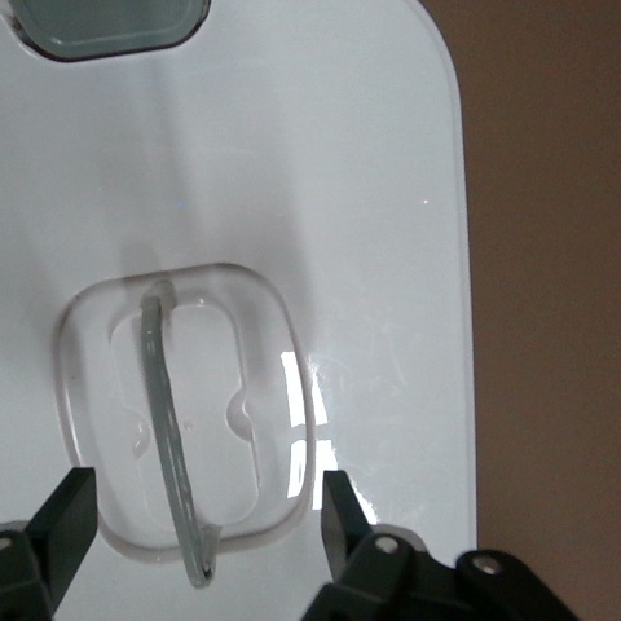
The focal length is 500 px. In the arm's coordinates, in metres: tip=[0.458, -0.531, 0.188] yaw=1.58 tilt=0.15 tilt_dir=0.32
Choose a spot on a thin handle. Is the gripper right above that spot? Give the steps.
Thin handle: pixel (197, 540)
Where the gripper would land: (209, 449)
Error right in the image ≈ -0.006 m
Error up in the image ≈ -0.039 m
Image right, in the arm's axes = (cos(yaw), sin(yaw)) = (cos(1.58), sin(1.58)) = (-0.009, 1.000)
Image up, in the arm's axes = (-sin(yaw), cos(yaw)) = (-1.000, -0.009)
Move = error right · image right + error up · image up = -0.006 · (-0.009, 1.000) + (-0.039) · (-1.000, -0.009) = (0.039, -0.006) m
New position = tip + move = (0.458, -0.531) + (0.039, -0.006) = (0.497, -0.537) m
Length of the move = √(0.039² + (-0.006)²) = 0.039 m
Lined up (within 0.02 m)? 0.039 ≥ 0.02, so no
